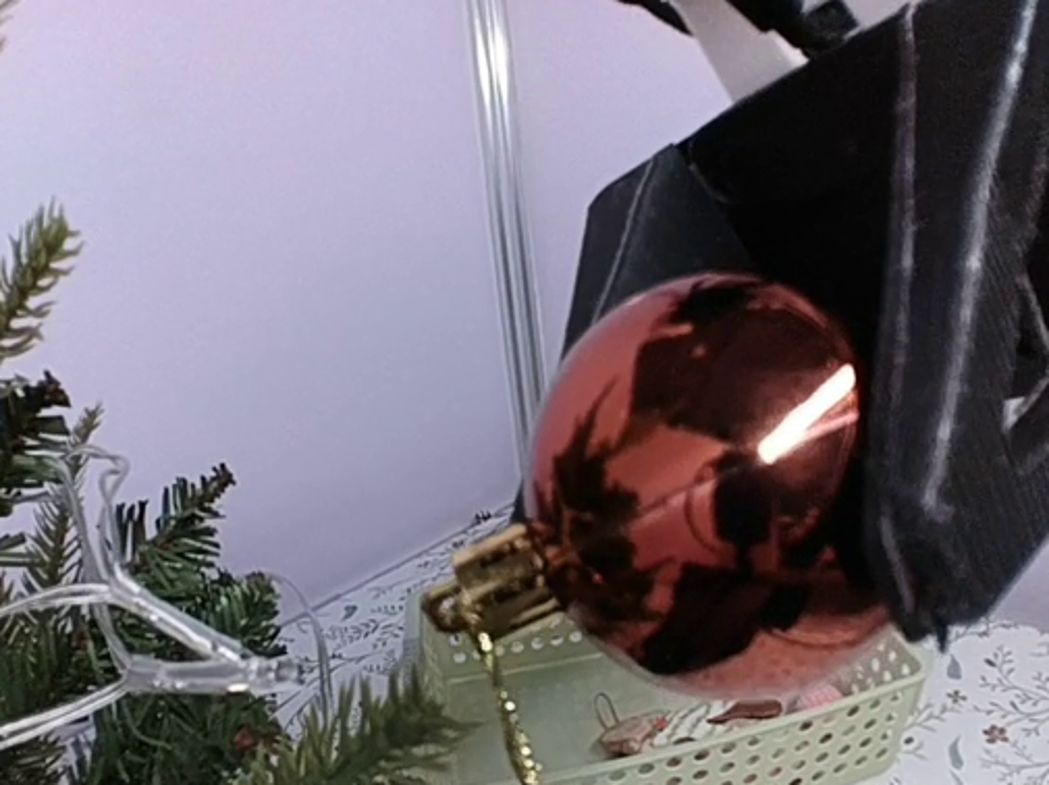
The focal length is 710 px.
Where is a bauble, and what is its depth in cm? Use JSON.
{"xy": [701, 472], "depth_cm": 6.2}
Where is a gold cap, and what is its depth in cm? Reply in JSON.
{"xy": [499, 576], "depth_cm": 7.3}
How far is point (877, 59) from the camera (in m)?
0.079
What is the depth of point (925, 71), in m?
0.065
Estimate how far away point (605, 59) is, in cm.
63.7
